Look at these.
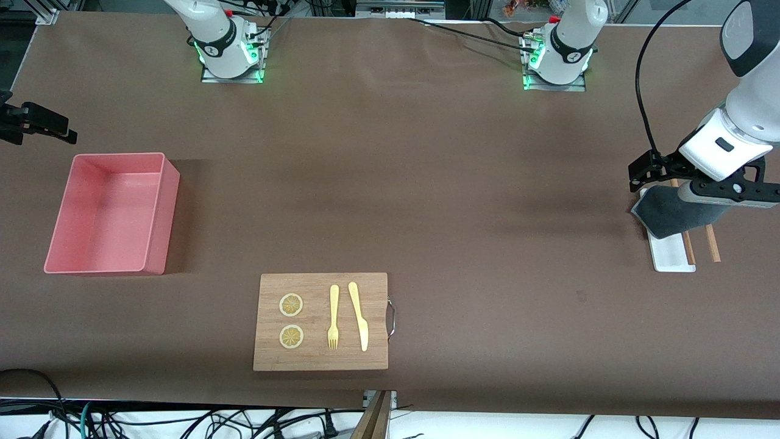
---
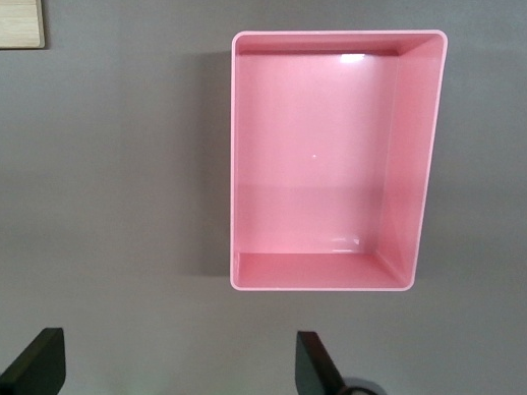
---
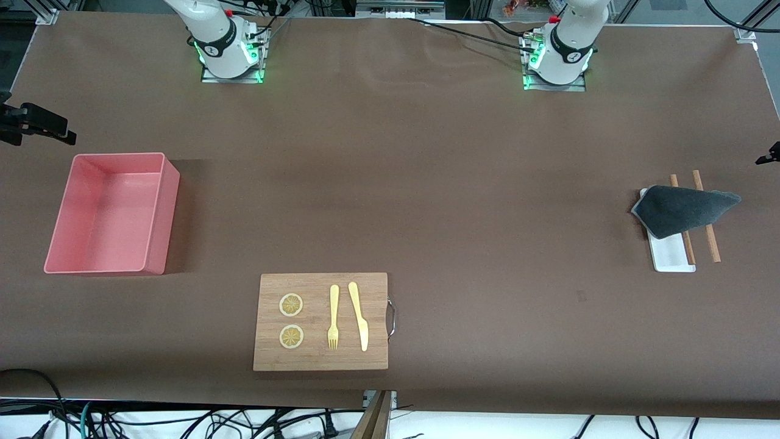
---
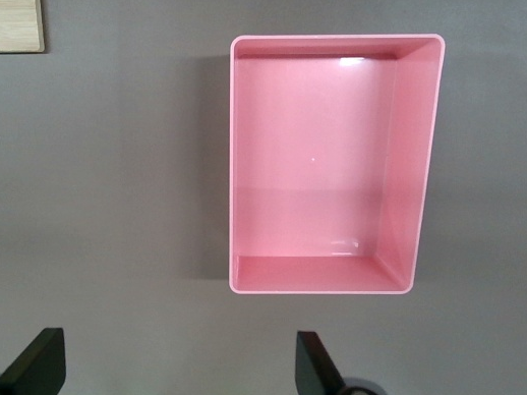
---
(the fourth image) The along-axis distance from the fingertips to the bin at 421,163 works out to 326 mm.
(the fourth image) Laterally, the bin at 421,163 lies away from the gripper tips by 275 mm right.
